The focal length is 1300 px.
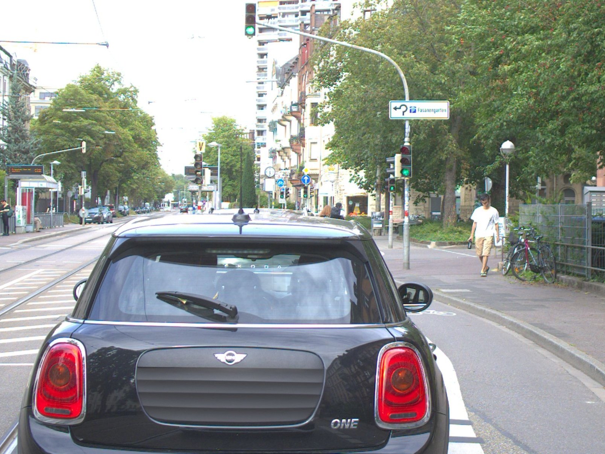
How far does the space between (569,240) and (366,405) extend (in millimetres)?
20593

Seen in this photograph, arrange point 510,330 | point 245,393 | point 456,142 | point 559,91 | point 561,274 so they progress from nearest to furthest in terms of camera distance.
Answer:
point 245,393
point 510,330
point 559,91
point 561,274
point 456,142

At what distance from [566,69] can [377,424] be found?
554 inches

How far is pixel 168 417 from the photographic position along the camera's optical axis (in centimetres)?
465

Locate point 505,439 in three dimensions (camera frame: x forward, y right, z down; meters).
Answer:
(8.66, 1.36, 1.41)

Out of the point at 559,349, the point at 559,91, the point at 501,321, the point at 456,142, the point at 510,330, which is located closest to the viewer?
the point at 559,349

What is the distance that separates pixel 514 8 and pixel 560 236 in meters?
6.83

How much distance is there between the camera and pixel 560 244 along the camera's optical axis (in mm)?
25109

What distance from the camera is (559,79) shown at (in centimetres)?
1908

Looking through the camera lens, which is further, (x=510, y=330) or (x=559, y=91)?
(x=559, y=91)

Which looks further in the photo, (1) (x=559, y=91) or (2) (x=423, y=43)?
(2) (x=423, y=43)

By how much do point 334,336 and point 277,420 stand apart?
37cm

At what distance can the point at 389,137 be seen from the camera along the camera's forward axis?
52484 mm

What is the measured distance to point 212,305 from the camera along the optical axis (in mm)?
5373

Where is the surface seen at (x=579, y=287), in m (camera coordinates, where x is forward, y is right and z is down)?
(23.05, 4.92, 1.07)

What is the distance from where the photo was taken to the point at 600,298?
66.9 ft

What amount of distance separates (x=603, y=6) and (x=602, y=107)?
55.3 inches

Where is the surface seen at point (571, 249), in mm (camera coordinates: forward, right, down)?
(24495, 5082, 421)

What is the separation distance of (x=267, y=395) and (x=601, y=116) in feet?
46.7

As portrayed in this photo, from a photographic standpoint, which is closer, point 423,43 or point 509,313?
point 509,313

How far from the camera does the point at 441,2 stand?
53293 millimetres

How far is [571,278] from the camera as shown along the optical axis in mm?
23956

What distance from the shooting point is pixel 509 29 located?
19.7 meters
